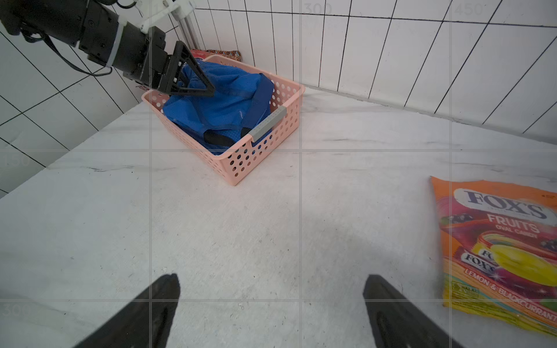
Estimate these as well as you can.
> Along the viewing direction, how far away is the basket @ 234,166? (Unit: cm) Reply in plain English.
Depth: 31.2 cm.
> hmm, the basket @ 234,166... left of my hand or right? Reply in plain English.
My answer: left.
